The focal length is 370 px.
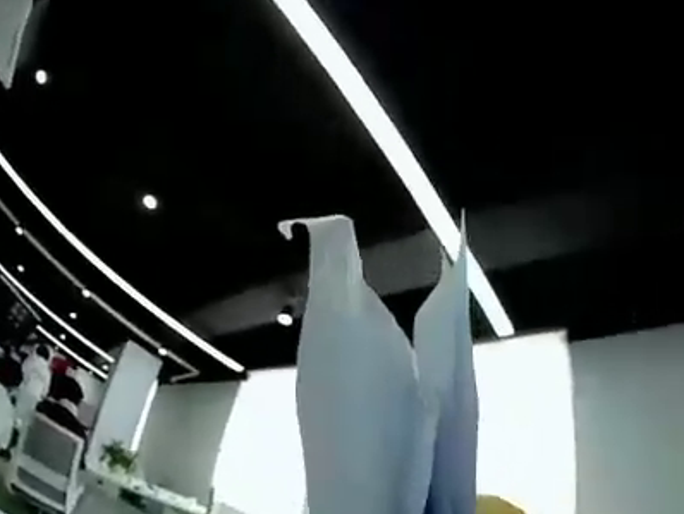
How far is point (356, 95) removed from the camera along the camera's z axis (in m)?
1.46

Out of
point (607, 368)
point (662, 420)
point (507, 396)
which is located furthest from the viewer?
point (507, 396)

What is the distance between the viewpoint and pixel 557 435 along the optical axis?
193.2 centimetres

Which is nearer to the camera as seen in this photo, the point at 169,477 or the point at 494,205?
the point at 494,205

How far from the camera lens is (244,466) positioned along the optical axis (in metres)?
3.67

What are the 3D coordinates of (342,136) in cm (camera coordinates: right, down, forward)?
(-1.9, -73.4, 213.7)

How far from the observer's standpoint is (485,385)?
2587 millimetres

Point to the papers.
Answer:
(382,487)

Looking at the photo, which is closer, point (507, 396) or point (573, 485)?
point (573, 485)

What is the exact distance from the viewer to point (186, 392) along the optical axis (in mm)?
5841

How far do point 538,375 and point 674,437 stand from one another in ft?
3.88

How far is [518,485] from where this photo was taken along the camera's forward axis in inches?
73.59

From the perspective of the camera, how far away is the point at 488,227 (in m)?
2.29

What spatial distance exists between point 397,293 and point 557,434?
1737 millimetres

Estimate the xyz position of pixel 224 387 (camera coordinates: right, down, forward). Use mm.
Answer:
(-1871, 1878, 5076)

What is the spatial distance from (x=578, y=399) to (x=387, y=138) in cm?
213.9

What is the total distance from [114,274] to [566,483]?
4552 millimetres

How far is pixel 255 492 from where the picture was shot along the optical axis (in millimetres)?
3295
